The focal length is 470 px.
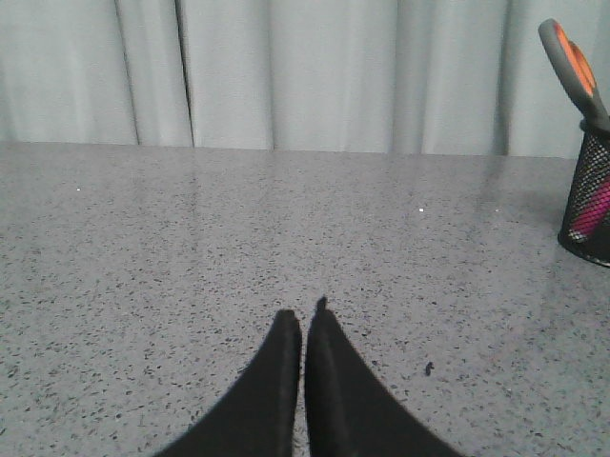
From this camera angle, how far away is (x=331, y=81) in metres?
0.61

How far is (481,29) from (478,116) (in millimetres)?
108

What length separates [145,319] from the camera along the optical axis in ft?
0.91

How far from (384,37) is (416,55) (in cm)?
5.3

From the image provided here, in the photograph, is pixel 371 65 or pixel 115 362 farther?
pixel 371 65

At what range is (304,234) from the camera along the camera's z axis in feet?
1.27

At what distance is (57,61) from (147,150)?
0.15 metres

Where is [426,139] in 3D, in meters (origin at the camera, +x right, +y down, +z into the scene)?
(0.162, -0.094, 0.630)

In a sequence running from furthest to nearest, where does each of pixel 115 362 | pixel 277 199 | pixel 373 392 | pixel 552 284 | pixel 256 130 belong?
pixel 256 130, pixel 277 199, pixel 552 284, pixel 115 362, pixel 373 392

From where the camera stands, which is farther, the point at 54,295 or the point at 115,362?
the point at 54,295

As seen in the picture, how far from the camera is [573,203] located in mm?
368

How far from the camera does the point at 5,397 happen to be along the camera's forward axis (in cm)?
21.9

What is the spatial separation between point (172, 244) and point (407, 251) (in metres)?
0.18

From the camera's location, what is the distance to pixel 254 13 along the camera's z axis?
0.57 metres

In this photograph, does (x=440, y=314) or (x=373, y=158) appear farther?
(x=373, y=158)

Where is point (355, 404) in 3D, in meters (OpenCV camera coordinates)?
(0.008, 0.030, 0.074)

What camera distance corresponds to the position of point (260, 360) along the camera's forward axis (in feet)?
0.28

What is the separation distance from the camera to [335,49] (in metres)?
0.60

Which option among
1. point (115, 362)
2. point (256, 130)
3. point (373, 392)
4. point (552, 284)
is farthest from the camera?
point (256, 130)

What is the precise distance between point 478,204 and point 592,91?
14.5 cm

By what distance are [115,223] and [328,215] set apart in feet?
0.60

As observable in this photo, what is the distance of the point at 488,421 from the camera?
0.21 m

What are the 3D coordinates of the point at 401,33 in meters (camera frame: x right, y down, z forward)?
(0.121, -0.221, 0.592)
